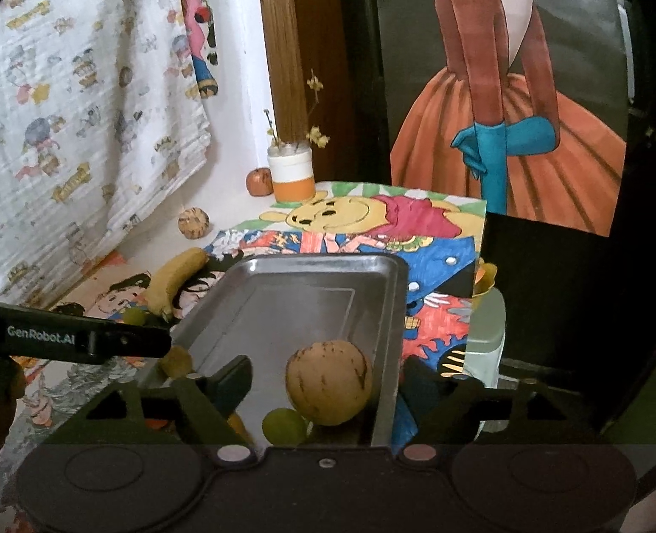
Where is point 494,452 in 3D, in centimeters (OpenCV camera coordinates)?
(3.3, 3.6, 4.8)

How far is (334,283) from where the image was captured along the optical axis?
325 millimetres

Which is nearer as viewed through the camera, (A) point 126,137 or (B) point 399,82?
(A) point 126,137

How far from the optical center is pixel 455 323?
0.832ft

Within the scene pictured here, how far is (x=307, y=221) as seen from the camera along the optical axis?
1.633 feet

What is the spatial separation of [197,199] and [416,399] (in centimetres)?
57.3

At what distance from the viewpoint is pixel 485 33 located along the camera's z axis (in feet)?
1.602

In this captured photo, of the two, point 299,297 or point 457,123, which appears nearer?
point 299,297

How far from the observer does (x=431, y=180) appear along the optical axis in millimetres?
746

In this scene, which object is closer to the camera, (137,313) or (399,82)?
(137,313)

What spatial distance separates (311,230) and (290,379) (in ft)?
1.065

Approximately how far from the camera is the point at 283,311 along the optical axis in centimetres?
29.7

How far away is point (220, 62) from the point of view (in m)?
0.529

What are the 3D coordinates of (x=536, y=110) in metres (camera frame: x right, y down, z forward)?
(0.454, -0.351, 0.521)

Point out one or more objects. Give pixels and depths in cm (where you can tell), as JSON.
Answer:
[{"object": "striped yellow melon", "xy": [329, 381], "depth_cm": 15.9}, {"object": "tray", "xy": [290, 307], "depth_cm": 30.1}, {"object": "pale container", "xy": [485, 328], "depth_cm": 60.9}, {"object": "green fruit", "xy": [284, 426]}]

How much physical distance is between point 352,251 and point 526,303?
660 millimetres

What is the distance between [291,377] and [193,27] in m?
0.629

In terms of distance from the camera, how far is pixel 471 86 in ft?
1.889
